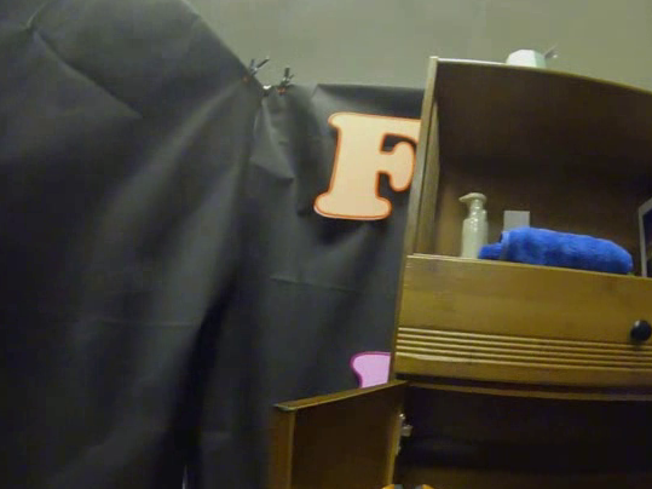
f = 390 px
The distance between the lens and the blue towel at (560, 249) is 389 millimeters.
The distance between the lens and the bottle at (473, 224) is 631 millimeters.
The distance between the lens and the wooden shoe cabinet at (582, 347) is 315 millimeters.
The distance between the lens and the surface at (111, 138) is 528 millimeters.
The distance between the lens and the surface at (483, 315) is 362 millimeters.
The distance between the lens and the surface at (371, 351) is 732 millimeters.
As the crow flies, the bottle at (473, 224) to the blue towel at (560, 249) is 246 millimeters.
